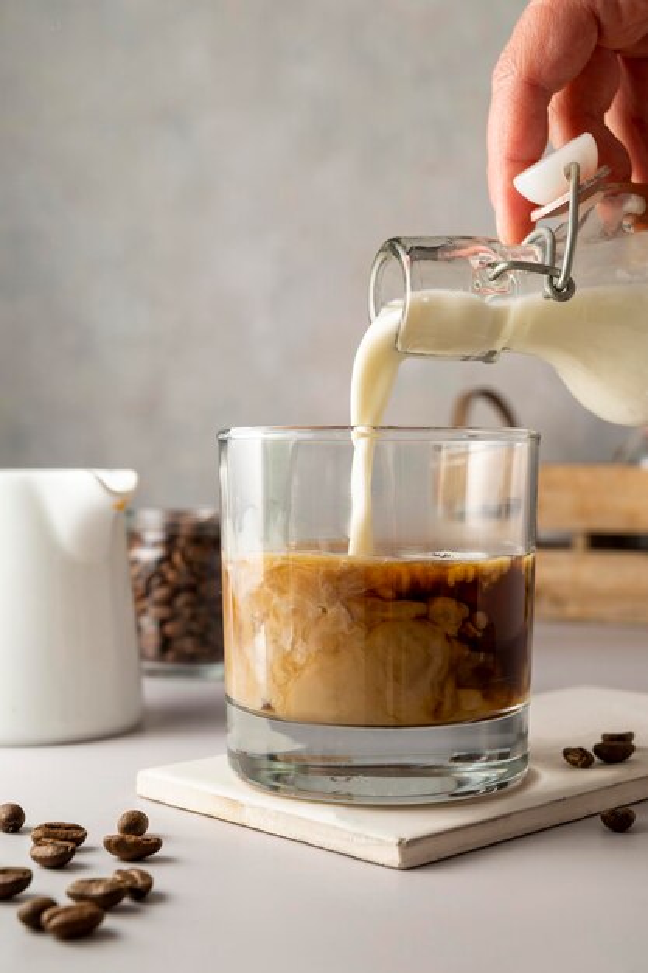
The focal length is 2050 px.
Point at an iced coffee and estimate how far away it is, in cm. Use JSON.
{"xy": [376, 636], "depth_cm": 49.3}
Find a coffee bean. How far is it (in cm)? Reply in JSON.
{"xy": [72, 920], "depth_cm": 42.9}
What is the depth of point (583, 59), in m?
0.683
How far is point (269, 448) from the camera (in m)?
0.506
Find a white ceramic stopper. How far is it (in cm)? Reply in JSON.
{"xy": [557, 170], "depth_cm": 53.8}
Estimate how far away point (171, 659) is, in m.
0.733
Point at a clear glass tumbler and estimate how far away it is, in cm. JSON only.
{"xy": [378, 614], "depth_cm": 49.2}
